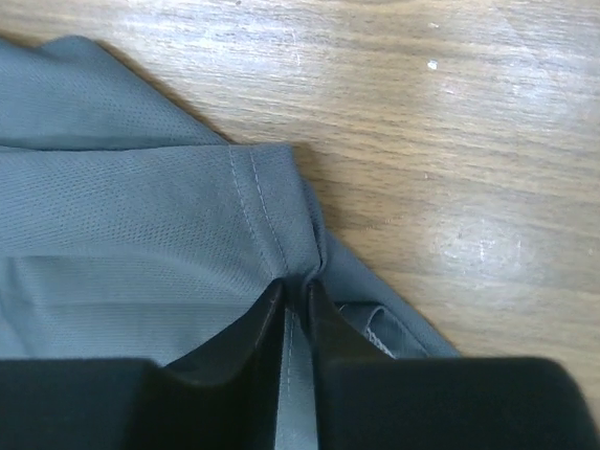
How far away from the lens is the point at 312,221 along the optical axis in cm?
14.1

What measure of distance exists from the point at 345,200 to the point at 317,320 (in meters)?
0.05

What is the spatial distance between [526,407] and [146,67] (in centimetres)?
14.8

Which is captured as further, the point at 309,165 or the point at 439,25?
the point at 309,165

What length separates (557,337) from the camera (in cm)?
14.5

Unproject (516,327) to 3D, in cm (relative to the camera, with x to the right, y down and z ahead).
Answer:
(7.9, 3.7, 14.7)

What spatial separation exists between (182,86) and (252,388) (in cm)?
11.0

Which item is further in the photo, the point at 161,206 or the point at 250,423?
the point at 161,206

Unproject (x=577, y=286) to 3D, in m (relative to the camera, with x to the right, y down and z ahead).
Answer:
(0.096, 0.021, 0.137)

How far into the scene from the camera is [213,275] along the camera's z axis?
0.15 m

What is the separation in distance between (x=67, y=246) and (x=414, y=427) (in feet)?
0.48

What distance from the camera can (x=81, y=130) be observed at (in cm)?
14.4

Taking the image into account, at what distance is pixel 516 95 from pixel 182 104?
0.11 metres

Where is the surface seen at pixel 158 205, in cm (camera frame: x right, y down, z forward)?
(-4.7, -0.6, 13.8)

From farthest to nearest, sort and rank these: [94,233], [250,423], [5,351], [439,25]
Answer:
1. [5,351]
2. [94,233]
3. [439,25]
4. [250,423]

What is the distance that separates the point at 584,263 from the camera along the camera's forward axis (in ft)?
0.44

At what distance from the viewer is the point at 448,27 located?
12.0 cm

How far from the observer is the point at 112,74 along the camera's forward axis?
13.7cm

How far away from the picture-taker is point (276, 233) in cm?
14.0

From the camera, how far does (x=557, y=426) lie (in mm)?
29

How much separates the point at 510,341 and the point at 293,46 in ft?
0.42

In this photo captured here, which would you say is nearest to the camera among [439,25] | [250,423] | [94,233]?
[250,423]

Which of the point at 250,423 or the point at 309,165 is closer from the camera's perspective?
the point at 250,423
